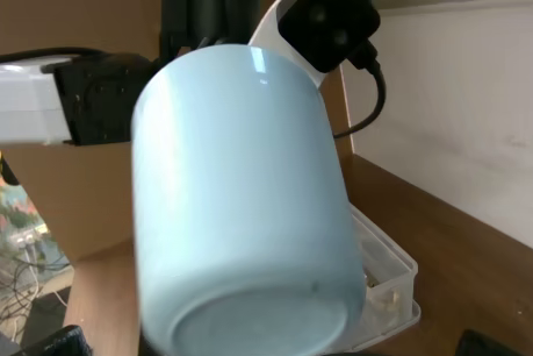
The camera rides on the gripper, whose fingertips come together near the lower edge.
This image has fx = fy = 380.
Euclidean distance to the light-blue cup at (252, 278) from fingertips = 23 millimetres.
